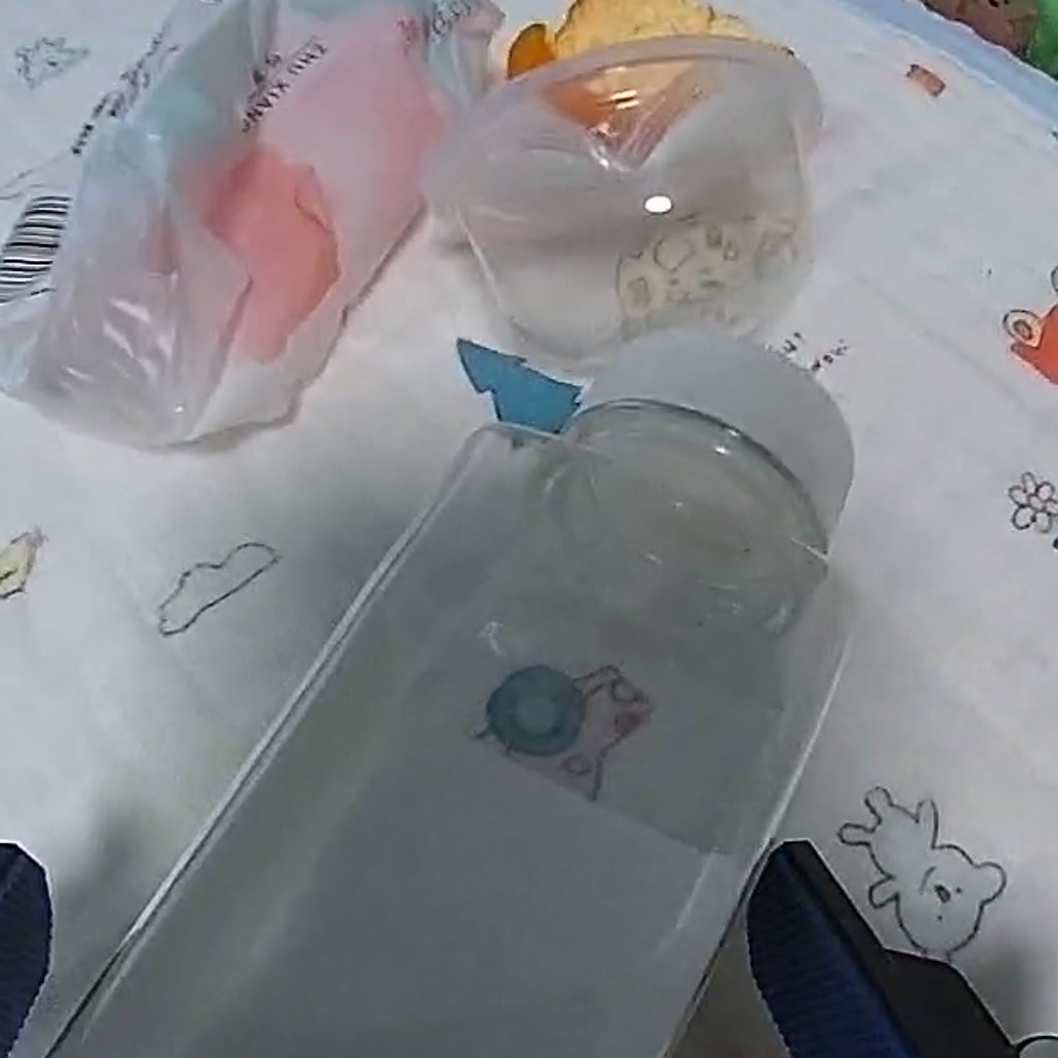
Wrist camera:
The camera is 14.0cm above the table.
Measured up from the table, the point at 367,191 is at 1.8cm.
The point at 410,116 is 2.1cm above the table.
